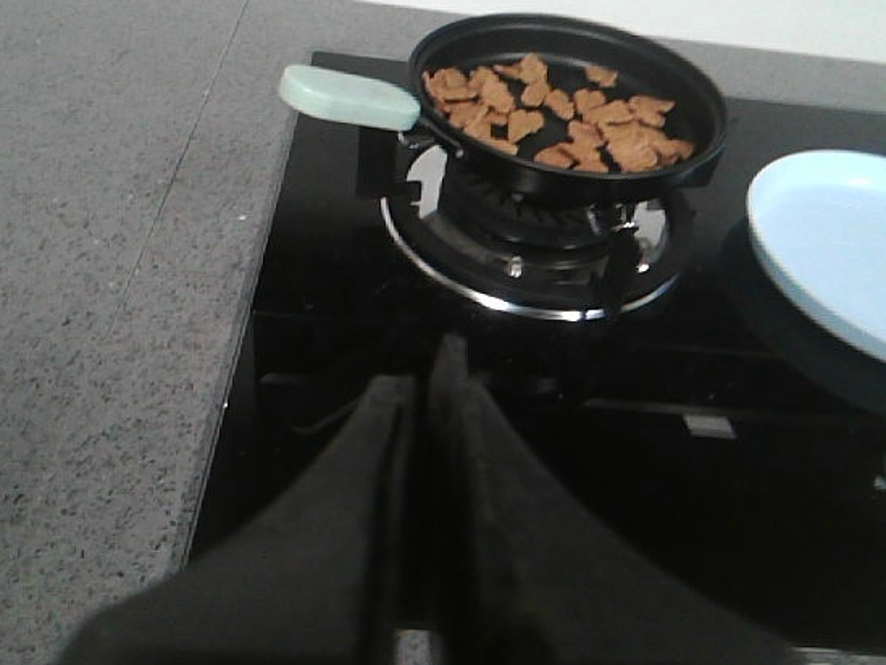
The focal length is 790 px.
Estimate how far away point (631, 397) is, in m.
0.368
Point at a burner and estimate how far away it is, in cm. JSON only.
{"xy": [515, 255], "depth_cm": 41.3}
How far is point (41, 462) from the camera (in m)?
0.314
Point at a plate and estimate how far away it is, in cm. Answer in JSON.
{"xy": [848, 223], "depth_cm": 47.6}
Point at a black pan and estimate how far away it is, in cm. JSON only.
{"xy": [468, 44], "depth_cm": 45.2}
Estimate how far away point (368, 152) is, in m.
0.412
